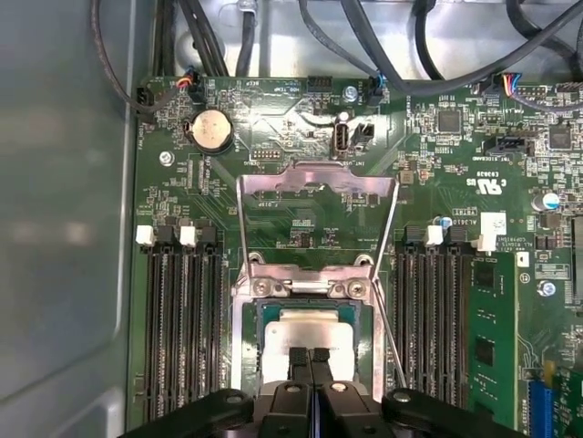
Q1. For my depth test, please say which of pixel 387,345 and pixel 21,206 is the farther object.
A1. pixel 387,345

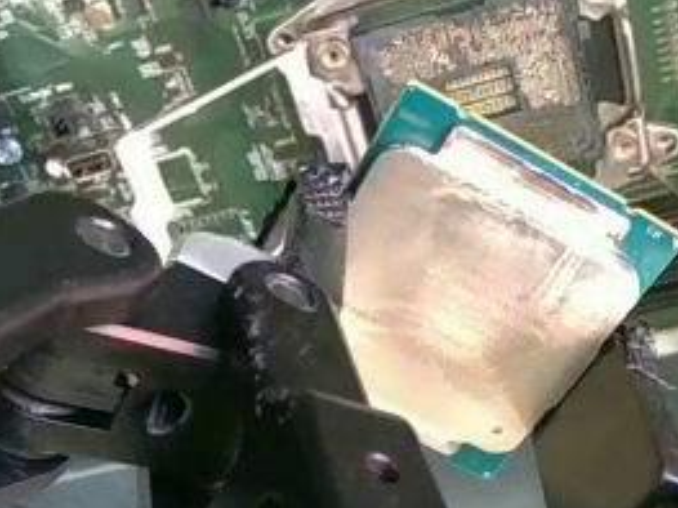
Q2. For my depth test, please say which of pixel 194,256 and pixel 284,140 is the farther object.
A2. pixel 284,140

